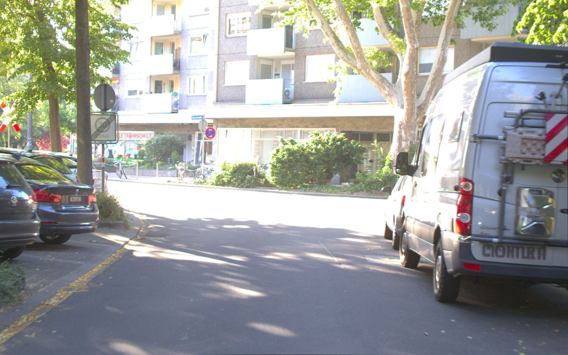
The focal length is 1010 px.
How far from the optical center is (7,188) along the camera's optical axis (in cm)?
1283

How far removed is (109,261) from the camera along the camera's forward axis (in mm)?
14661

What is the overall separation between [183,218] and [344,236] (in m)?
5.67

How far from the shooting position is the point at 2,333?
28.7 feet

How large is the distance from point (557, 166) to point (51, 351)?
5006mm

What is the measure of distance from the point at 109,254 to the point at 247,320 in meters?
6.42

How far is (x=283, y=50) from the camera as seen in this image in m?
55.0

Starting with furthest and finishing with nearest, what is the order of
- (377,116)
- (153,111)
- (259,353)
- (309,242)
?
(153,111), (377,116), (309,242), (259,353)

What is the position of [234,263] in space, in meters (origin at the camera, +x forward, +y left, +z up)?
(14.78, 0.70, -1.30)

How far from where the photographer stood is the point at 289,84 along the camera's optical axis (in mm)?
54590

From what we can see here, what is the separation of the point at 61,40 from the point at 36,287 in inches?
931

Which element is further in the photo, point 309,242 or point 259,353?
point 309,242

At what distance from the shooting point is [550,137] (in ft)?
32.1

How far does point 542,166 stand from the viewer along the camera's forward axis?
32.3 ft

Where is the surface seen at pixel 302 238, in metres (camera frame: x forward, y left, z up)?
(18.98, -0.38, -1.21)

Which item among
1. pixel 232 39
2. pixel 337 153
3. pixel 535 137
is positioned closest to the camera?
pixel 535 137

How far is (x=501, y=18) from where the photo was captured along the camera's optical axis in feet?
126

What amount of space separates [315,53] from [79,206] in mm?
39488

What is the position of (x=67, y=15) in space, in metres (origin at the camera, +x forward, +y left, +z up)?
(35.23, 7.48, 5.47)

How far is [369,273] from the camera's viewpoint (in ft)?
45.7

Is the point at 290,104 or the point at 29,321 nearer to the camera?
the point at 29,321

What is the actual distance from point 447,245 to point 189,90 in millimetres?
60763
